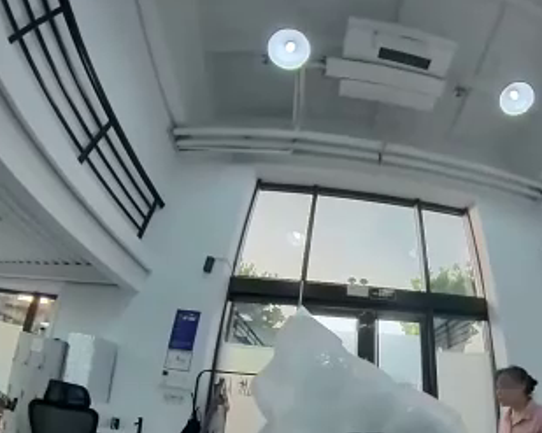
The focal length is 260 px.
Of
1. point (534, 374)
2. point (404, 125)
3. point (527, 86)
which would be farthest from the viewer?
point (404, 125)

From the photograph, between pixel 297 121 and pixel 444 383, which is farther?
pixel 297 121

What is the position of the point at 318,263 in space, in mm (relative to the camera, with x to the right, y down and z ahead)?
(568, 570, 3228)

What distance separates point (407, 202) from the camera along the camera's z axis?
3.763 meters

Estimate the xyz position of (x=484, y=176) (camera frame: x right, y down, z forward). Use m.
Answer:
(3.060, -0.824, 3.236)

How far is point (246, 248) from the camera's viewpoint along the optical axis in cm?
351.4

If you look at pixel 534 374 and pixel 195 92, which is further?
pixel 195 92

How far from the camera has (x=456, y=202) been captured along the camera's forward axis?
3.531 meters

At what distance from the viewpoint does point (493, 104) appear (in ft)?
10.368

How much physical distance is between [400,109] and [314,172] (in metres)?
1.679

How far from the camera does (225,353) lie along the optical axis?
8.905 feet

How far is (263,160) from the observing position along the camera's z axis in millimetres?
4123

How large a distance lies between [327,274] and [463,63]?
3.463 m

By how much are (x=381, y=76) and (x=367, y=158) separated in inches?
43.43

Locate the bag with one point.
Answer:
(332, 386)

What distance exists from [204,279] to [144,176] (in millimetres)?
1467

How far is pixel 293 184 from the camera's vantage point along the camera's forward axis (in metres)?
4.153

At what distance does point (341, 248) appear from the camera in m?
3.342
